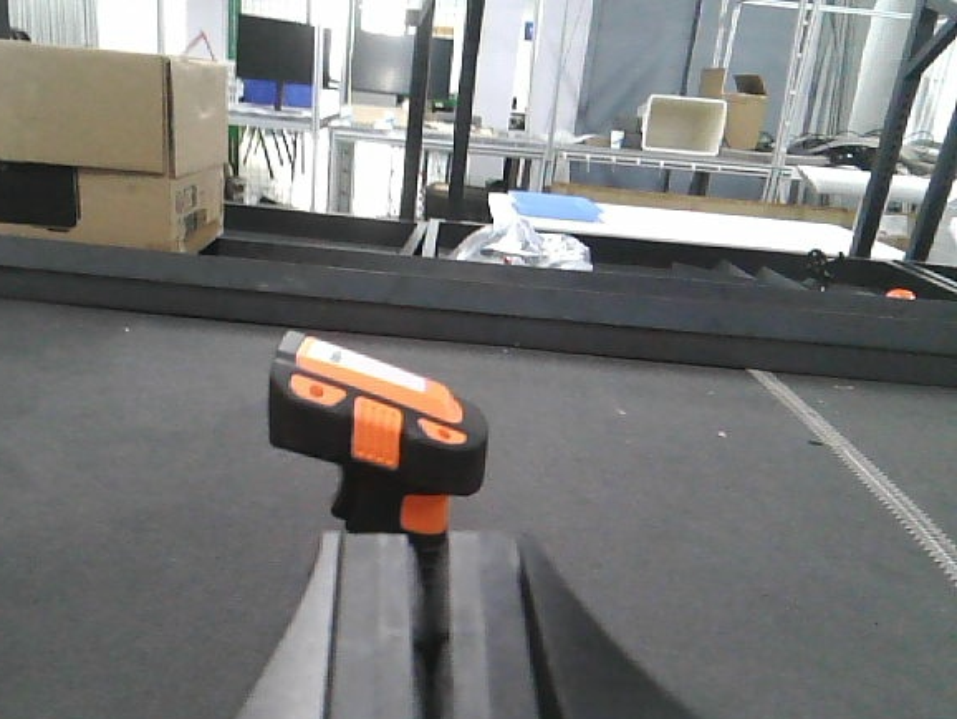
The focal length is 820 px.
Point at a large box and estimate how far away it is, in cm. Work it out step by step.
Position in the image: (27, 139)
Edges: (49, 238), (67, 48)
Size in pixels = √((67 − 49)² + (238 − 48)²) = 191 px
Physical size ≈ 22.2 cm
Distance = focal length × physical size / size in pixels = 820 × 22.2 / 191 = 95.3 cm
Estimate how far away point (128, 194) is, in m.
0.986
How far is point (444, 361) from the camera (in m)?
0.911
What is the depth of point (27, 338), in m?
0.877
